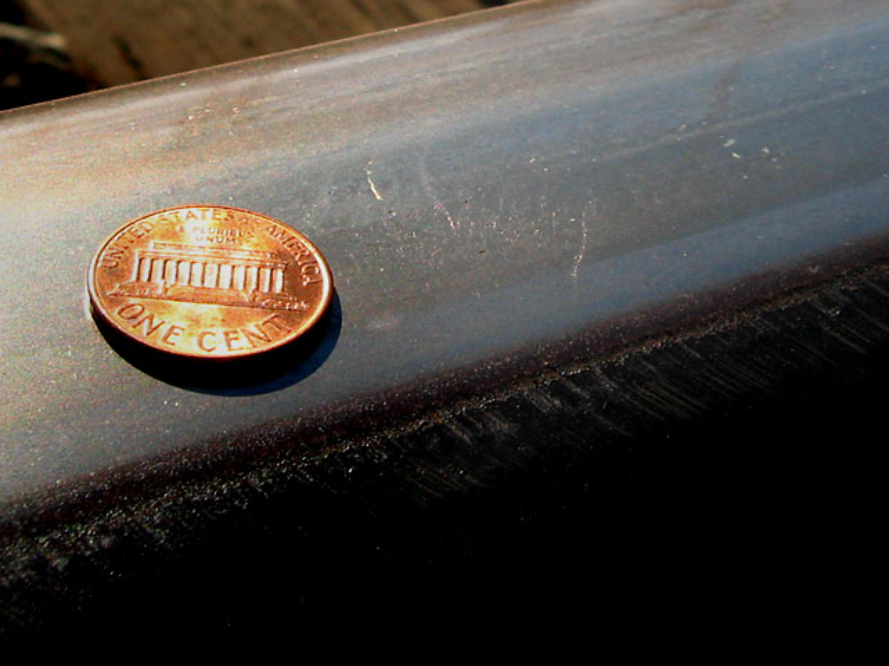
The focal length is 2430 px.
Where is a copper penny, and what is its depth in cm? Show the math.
Position in the image: (209, 281)
Edges: (89, 276), (330, 287)
Size in pixels = √((330 − 89)² + (287 − 276)²) = 241 px
Physical size ≈ 1.9 cm
Depth = focal length × physical size / size in pixels = 2430 × 1.9 / 241 = 19.2 cm
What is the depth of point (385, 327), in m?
0.189
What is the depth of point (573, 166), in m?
0.205
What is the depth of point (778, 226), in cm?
19.9
